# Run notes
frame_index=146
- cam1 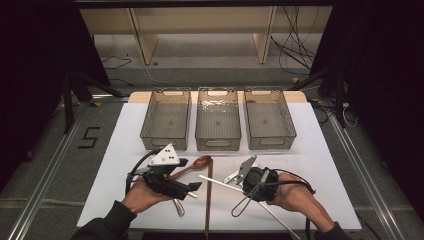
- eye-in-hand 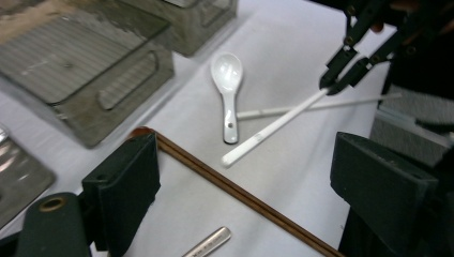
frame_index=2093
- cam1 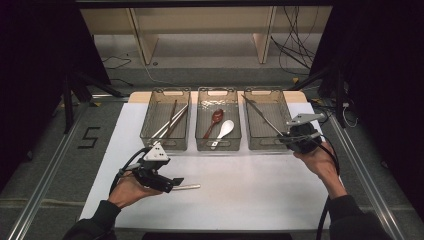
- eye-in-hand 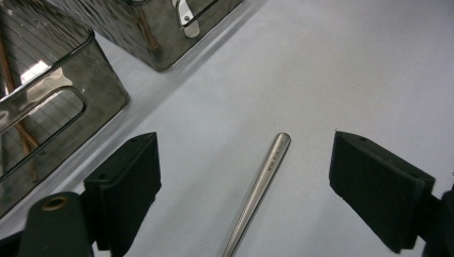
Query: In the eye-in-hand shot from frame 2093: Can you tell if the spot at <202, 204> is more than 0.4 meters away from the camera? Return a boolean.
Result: false
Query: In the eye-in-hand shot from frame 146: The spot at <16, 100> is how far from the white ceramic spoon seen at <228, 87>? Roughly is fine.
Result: 0.25 meters
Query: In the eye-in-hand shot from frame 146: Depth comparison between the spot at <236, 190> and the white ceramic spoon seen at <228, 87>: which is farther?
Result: the white ceramic spoon seen at <228, 87>
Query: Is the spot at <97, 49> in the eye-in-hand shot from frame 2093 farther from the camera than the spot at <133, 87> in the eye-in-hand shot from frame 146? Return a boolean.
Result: false
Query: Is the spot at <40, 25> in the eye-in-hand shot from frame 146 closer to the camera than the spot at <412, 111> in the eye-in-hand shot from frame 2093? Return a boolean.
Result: false
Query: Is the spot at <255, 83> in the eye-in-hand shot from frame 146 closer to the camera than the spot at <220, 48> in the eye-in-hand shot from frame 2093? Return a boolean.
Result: false
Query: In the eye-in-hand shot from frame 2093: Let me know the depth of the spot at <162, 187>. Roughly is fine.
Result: 0.18 meters
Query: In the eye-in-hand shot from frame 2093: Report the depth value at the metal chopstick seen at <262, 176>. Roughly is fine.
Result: 0.19 meters
